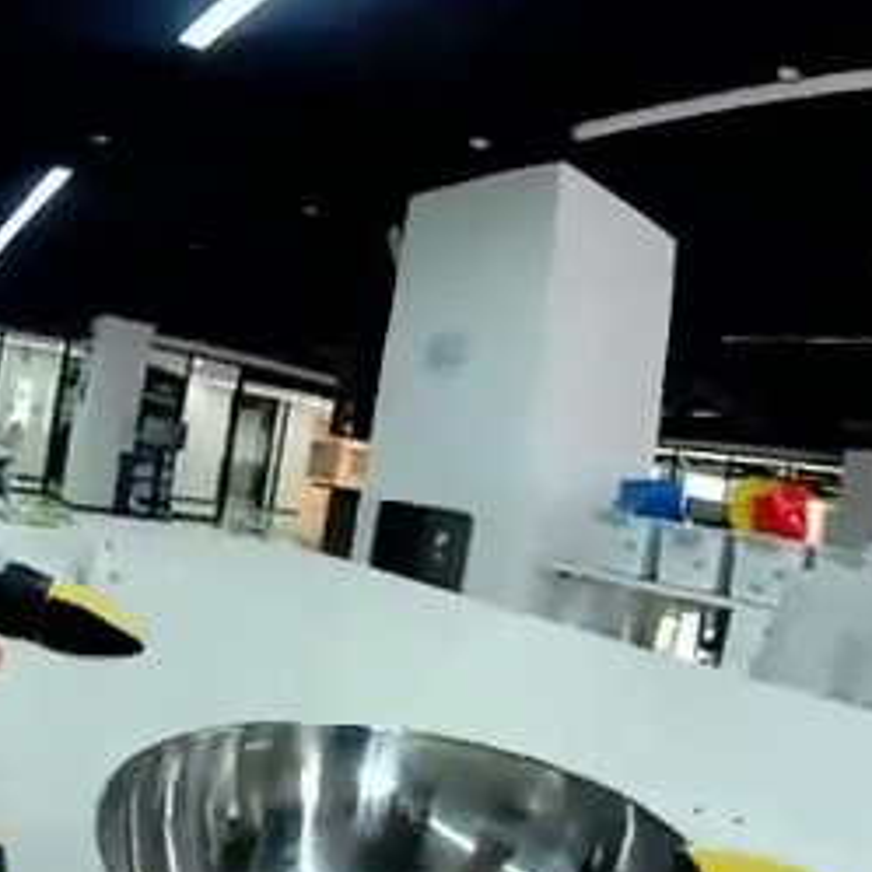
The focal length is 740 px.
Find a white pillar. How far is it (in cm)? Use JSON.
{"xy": [523, 376], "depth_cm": 301.2}
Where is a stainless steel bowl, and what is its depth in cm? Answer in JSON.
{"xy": [274, 852], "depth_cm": 26.3}
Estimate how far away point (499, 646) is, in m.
1.012
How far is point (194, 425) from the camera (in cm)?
602.3
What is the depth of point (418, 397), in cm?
350.0
